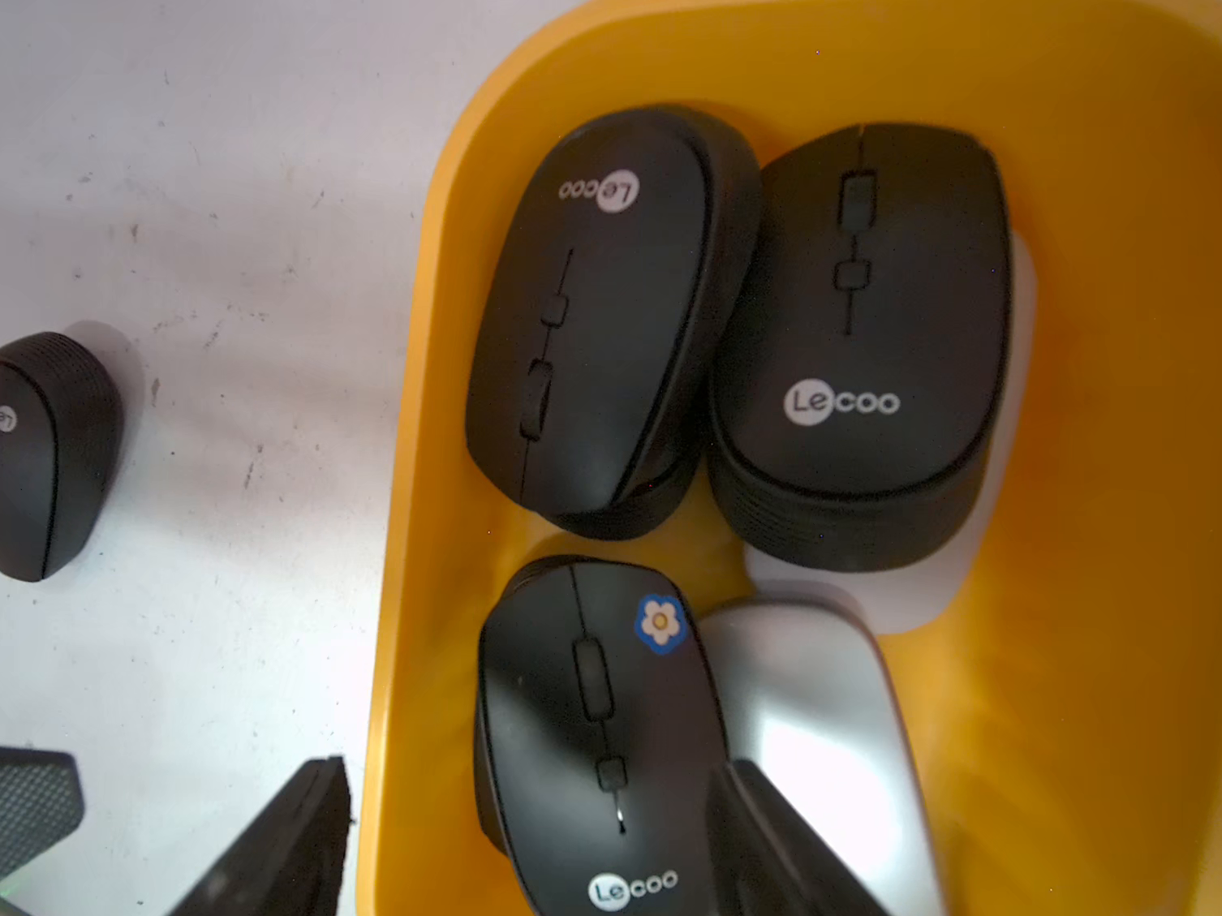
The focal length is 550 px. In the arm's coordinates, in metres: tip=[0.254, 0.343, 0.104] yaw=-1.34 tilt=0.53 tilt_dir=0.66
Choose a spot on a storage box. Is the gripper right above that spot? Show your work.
Storage box: at (1134, 587)
Spot straight below the gripper: (581, 710)
Gap right in the picture: about 0.113 m
Gap up in the picture: about 0.032 m
Picture right, in the arm's axes = (cos(yaw), sin(yaw)) = (cos(-1.34), sin(-1.34)) = (0.229, -0.973)
Picture up, in the arm's axes = (-sin(yaw), cos(yaw)) = (0.973, 0.229)
Move = gap right * picture right + gap up * picture up = 0.113 * (0.229, -0.973) + 0.032 * (0.973, 0.229) = (0.057, -0.103) m
Target = tip + move = (0.254, 0.343) + (0.057, -0.103) = (0.311, 0.240) m
Distance to move = sqrt(0.057^2 + (-0.103)^2) = 0.118 m
Lined up (within 0.02 m)? 0.118 >= 0.02, so no
